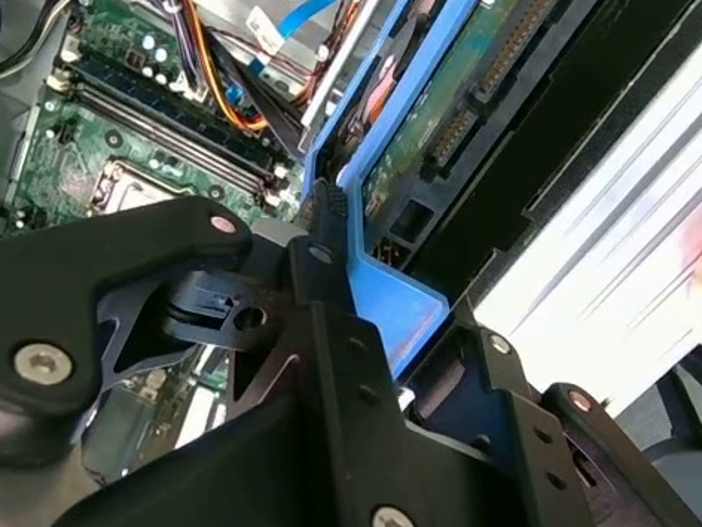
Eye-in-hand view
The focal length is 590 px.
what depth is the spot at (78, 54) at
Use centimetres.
about 35.4 centimetres
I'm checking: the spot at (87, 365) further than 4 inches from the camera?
nope
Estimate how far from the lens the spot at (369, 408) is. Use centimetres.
about 8.0 centimetres
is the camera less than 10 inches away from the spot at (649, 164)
nope
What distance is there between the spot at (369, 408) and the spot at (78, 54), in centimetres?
about 35.3 centimetres
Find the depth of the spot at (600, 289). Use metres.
about 0.460 metres
